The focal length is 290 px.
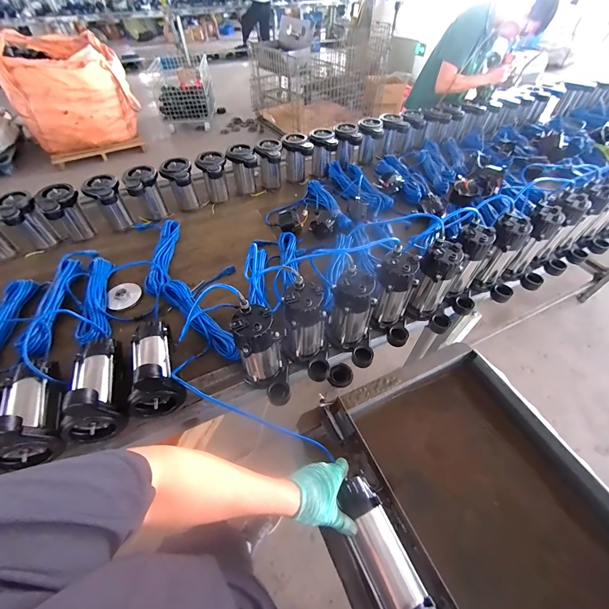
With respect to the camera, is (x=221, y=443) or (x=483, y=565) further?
(x=221, y=443)

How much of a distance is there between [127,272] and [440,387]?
1.185 metres

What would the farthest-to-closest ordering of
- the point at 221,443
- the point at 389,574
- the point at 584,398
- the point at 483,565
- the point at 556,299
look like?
the point at 556,299 → the point at 584,398 → the point at 221,443 → the point at 483,565 → the point at 389,574

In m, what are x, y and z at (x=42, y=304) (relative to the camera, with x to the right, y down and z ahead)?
(-0.801, 0.001, 0.900)

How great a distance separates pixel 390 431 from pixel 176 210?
1.277 metres

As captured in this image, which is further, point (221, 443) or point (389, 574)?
point (221, 443)

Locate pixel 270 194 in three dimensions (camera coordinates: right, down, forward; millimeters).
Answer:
(-159, -514, 1377)

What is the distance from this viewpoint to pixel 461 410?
3.250 ft

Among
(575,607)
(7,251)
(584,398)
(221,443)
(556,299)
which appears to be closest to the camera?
(575,607)

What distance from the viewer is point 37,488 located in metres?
0.220

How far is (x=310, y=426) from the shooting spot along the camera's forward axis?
2.355ft

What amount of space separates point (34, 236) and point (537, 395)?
8.039ft

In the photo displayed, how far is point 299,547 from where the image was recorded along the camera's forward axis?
1.175m

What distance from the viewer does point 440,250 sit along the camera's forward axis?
0.750 meters

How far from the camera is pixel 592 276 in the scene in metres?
2.004

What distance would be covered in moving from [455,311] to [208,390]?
0.766 meters

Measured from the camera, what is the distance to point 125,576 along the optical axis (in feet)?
0.760

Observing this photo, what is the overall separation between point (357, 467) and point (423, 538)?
0.470 meters

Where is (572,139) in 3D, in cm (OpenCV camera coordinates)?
(148.4, -91.5, 162.9)

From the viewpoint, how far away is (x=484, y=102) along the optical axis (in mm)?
1693

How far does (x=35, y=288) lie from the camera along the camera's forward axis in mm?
973

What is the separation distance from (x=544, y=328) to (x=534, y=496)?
5.417 feet
